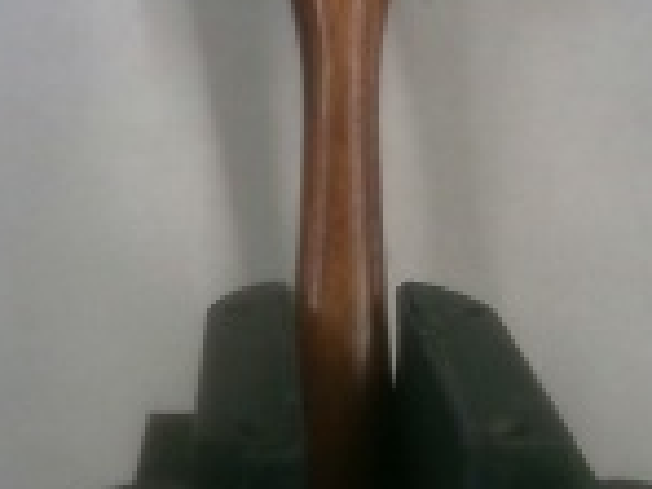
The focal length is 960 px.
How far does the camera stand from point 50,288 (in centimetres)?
13.9

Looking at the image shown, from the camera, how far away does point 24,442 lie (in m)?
0.137

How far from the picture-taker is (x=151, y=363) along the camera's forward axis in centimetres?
13.9

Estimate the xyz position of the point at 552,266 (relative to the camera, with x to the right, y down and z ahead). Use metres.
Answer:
(0.033, 0.003, 0.145)

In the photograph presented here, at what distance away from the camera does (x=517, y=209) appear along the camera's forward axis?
14.5 cm

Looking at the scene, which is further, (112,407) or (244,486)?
(112,407)

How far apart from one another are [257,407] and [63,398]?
0.071 metres

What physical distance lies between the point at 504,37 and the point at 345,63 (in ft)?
0.187

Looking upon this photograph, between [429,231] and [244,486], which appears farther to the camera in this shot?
[429,231]

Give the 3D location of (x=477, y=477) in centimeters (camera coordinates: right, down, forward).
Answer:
(1.1, 1.7, 7.1)

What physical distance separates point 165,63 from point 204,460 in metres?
0.086

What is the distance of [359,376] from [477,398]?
17 mm

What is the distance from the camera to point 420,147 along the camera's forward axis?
145 millimetres

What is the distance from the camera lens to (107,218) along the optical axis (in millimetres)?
141

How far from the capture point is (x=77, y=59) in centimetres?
14.3

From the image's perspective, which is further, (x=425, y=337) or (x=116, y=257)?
(x=116, y=257)

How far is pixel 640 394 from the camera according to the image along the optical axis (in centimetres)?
14.3

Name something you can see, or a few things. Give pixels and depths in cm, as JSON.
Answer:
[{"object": "glossy brown wooden spoon", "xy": [337, 99], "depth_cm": 9.8}]
